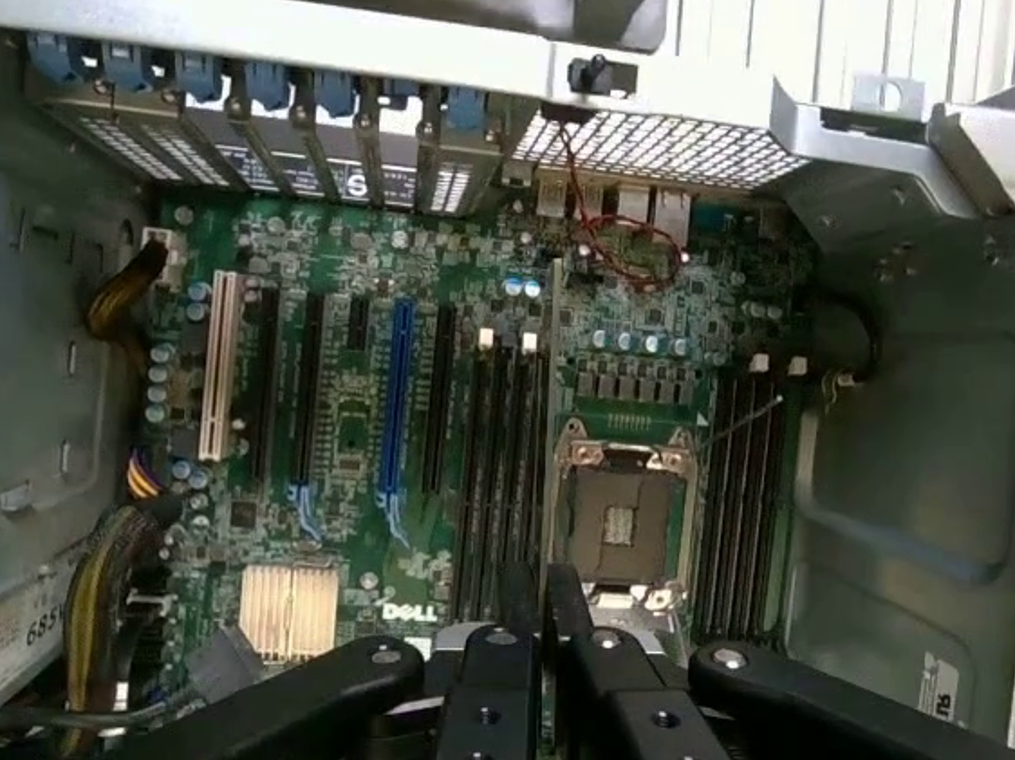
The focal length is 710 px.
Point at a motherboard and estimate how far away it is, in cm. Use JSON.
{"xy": [398, 405], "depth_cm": 33.2}
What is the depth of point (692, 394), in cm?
35.6
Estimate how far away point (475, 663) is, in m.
0.10
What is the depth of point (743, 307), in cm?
35.8
